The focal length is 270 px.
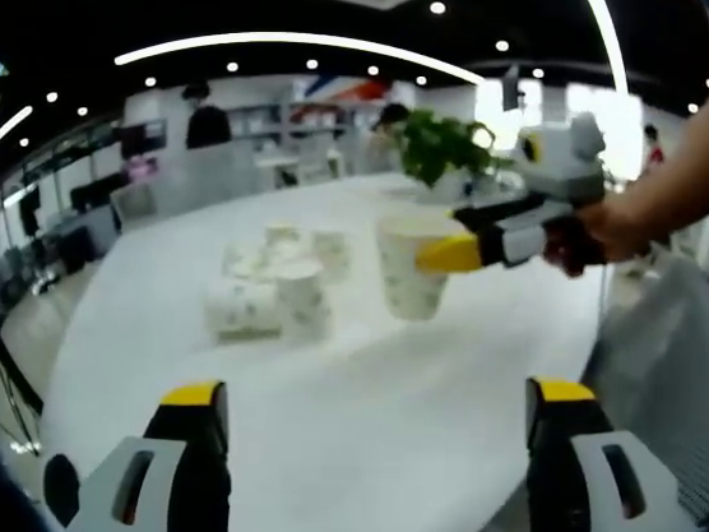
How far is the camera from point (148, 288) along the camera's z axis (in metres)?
0.416

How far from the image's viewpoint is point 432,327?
1.012 feet

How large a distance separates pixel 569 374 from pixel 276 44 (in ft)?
18.510

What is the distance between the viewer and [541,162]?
0.170 m

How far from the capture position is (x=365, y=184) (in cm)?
117.7

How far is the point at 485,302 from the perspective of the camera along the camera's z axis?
0.341 metres

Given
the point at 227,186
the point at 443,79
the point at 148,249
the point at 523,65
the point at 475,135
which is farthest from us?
the point at 443,79

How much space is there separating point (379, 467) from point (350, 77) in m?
6.190

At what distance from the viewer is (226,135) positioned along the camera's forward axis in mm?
1936

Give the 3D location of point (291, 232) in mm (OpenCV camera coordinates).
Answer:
(-97, -51, 407)

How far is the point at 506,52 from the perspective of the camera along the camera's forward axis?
3.192 m

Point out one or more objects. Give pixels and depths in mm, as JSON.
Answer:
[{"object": "broad white table", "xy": [355, 401], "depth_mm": 223}]

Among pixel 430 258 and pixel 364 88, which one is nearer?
pixel 430 258

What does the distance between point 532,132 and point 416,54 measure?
5.166 meters

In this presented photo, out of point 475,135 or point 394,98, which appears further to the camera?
point 394,98

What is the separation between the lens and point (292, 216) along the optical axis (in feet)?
2.497

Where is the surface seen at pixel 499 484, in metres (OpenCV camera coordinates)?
(0.104, 0.162, 0.130)

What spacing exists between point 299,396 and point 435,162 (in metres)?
0.730
